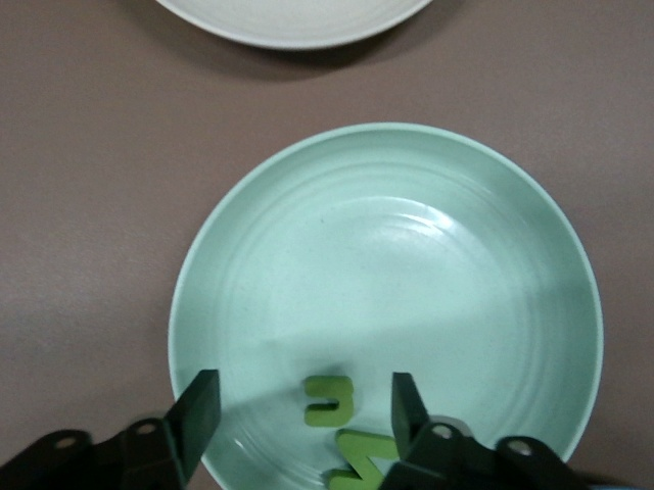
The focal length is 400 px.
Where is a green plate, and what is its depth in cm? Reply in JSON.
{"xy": [382, 249], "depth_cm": 20.0}
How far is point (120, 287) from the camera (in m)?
0.198
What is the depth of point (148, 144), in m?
0.198
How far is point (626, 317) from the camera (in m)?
0.211
